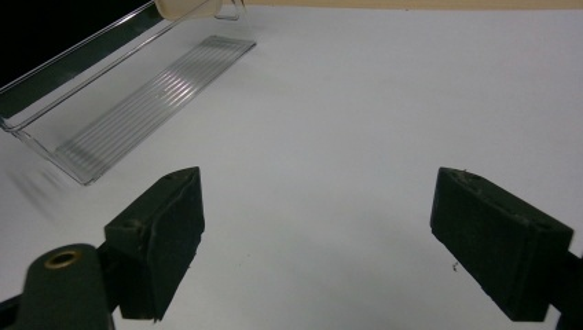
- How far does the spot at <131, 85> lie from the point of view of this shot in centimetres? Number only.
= 37.4
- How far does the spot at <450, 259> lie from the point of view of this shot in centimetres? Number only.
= 15.4
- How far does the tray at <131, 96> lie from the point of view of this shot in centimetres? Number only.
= 35.4
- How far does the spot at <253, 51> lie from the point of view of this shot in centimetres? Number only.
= 35.8
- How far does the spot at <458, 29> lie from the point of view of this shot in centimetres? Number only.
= 28.8
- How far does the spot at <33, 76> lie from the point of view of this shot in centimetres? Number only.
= 28.7
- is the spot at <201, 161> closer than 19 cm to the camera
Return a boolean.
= false
